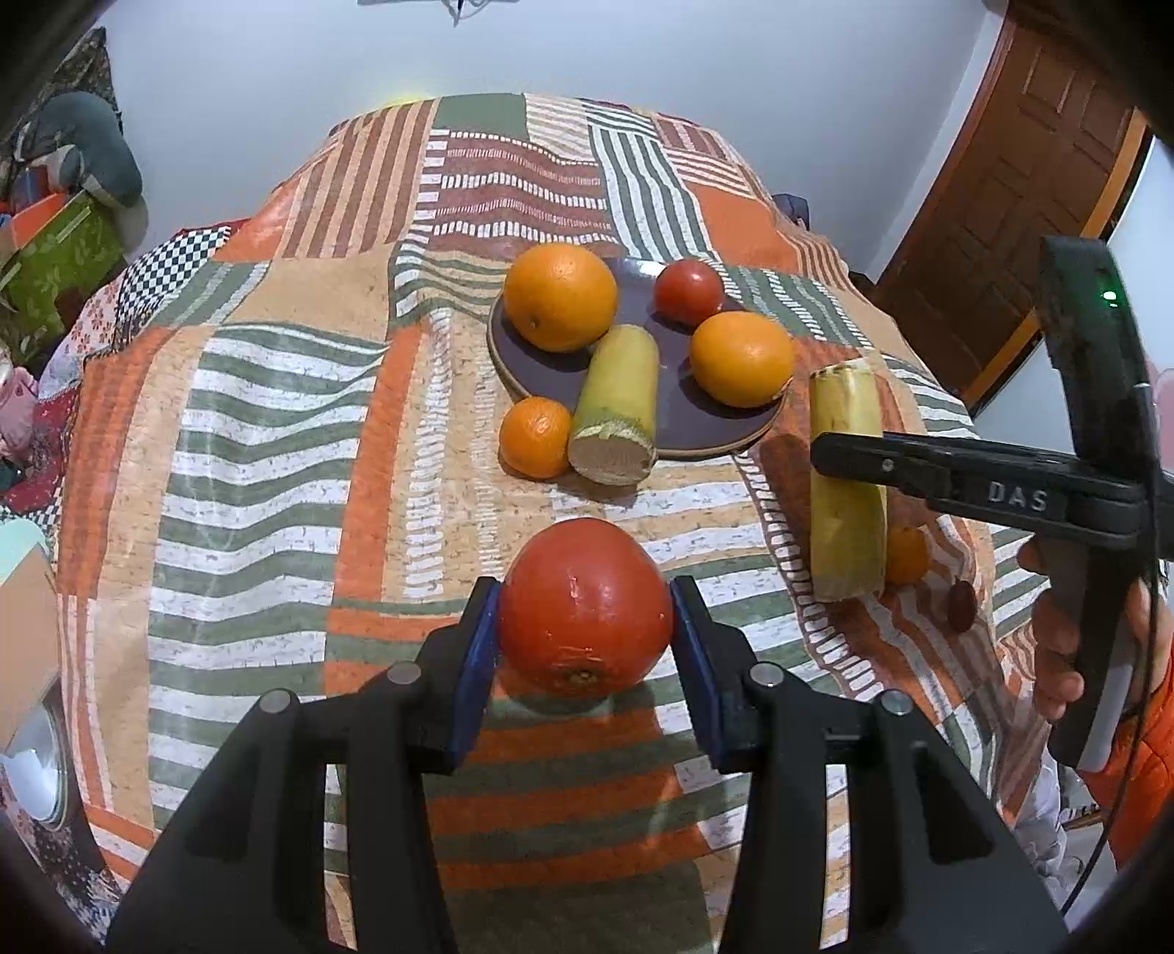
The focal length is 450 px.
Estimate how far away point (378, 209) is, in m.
0.330
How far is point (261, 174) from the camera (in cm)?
79.2
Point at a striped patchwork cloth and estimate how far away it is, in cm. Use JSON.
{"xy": [293, 439], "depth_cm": 19.8}
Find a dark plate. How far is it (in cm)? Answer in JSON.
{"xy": [690, 430], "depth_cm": 23.8}
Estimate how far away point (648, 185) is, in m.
0.427
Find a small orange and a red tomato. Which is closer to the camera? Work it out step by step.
Small orange: pixel (535, 436), depth ≈ 19.5 cm
Red tomato: pixel (582, 605), depth ≈ 9.4 cm
Compare the depths: 9.4 < 19.5
Closer: red tomato
